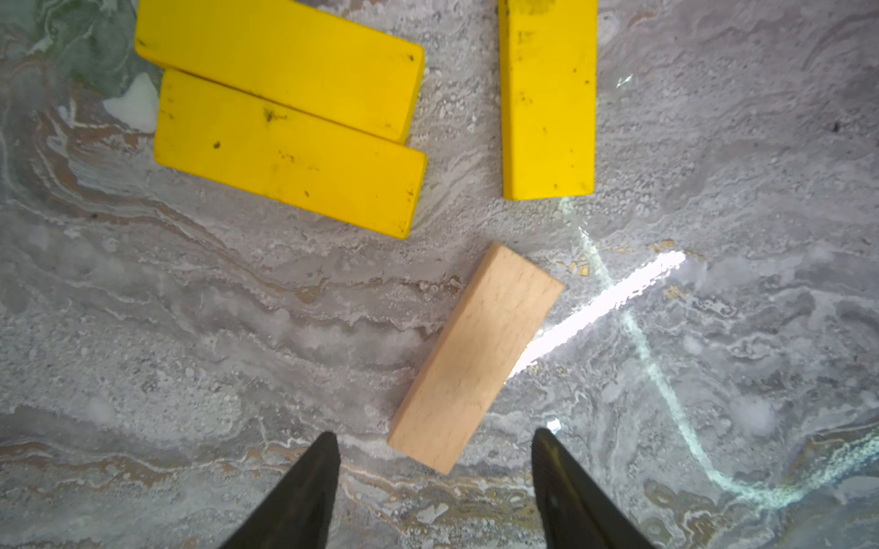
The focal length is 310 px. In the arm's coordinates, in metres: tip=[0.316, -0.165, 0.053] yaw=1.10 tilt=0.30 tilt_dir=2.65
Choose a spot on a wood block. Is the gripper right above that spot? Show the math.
Wood block: pixel (474, 355)
Where the gripper would land: (435, 389)
Error right in the image: about 0.016 m
Error up in the image: about 0.014 m
Image right, in the arm's axes = (cos(yaw), sin(yaw)) = (cos(1.10), sin(1.10)) = (0.454, 0.891)
Image up, in the arm's axes = (-sin(yaw), cos(yaw)) = (-0.891, 0.454)
Move = error right * image right + error up * image up = 0.016 * (0.454, 0.891) + 0.014 * (-0.891, 0.454) = (-0.005, 0.021) m
Goal = tip + move = (0.316, -0.165) + (-0.005, 0.021) = (0.311, -0.144) m
Distance to move = sqrt((-0.005)^2 + 0.021^2) = 0.022 m
Lined up (within 0.02 m)? 0.022 >= 0.02, so no
